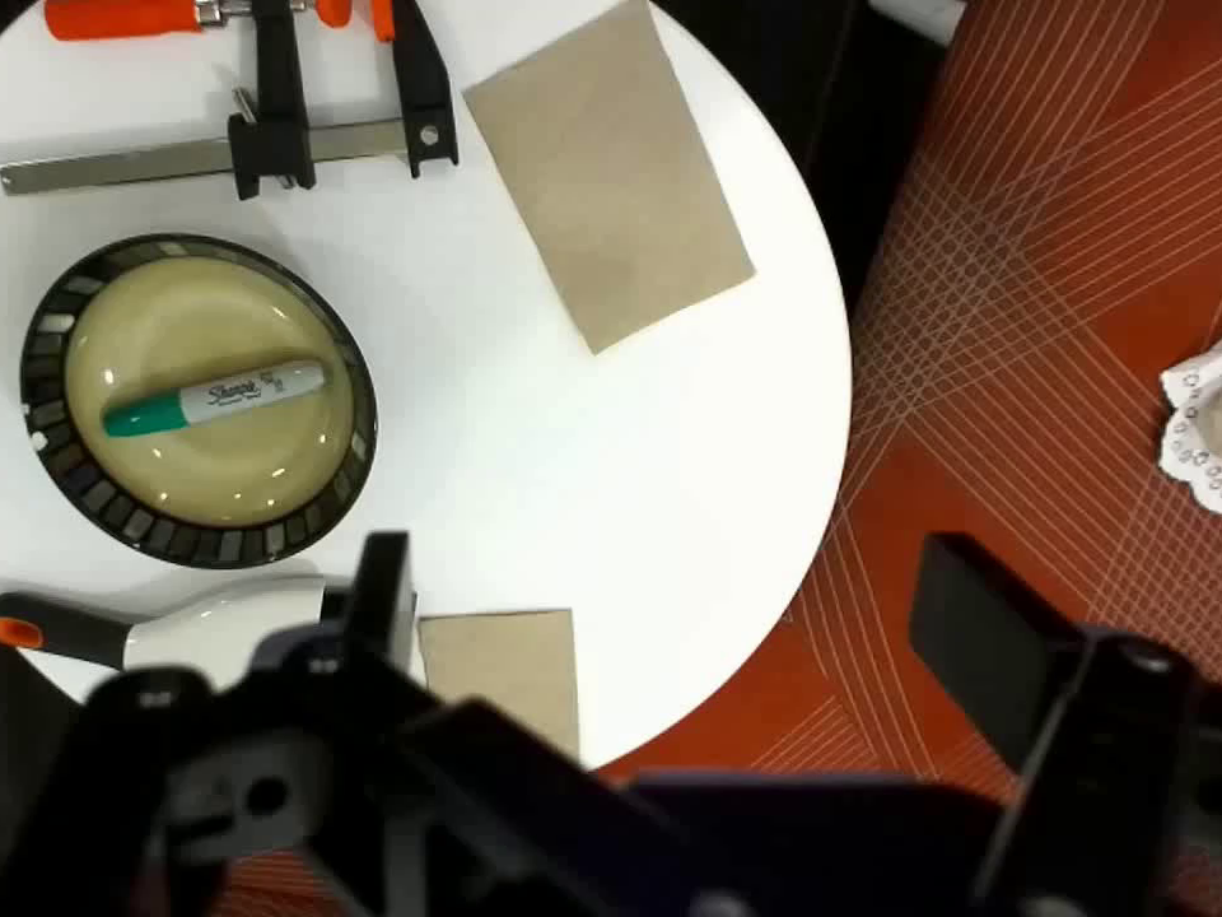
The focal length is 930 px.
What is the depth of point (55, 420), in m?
0.537
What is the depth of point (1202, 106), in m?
0.760
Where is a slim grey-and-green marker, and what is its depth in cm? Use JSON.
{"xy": [214, 399], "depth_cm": 55.4}
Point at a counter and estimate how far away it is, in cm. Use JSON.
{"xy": [553, 471], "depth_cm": 61.0}
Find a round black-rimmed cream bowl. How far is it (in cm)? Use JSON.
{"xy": [228, 471], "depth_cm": 59.3}
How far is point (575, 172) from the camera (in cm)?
52.7
